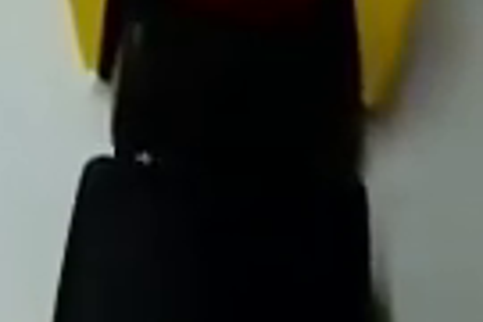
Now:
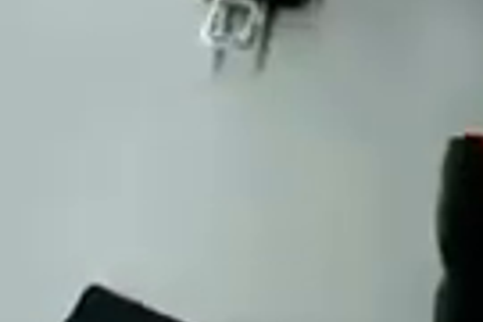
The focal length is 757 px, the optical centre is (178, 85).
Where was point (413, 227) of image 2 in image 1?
[87, 140]
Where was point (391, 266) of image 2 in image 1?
[43, 199]
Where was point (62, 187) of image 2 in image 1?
out of view
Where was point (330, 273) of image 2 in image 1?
out of view
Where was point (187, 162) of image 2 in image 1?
out of view
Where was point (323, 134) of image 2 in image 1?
out of view
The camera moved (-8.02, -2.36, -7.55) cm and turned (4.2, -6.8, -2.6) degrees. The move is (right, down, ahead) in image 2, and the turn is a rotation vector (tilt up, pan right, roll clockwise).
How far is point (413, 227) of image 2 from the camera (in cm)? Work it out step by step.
In image 1: (87, 140)
Lens distortion: too large to triangulate
Depth by eye ~ 24.4 cm
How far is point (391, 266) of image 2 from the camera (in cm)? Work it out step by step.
In image 1: (43, 199)
Lens distortion: too large to triangulate
Depth by eye ~ 23.4 cm
